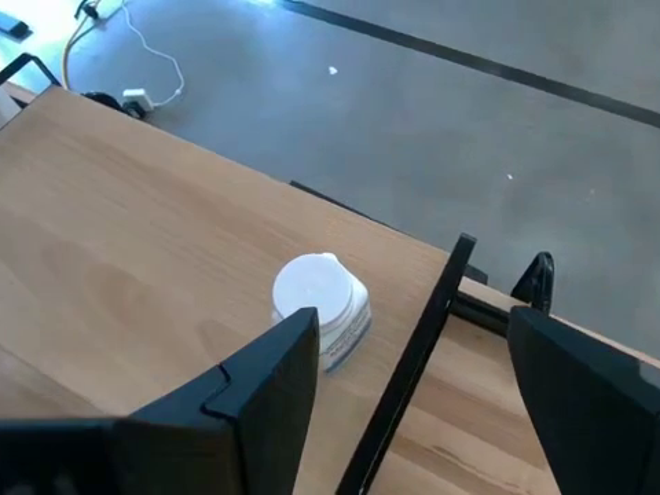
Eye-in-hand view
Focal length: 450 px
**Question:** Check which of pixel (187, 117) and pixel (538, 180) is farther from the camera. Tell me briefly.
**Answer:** Pixel (187, 117), it's more distant.

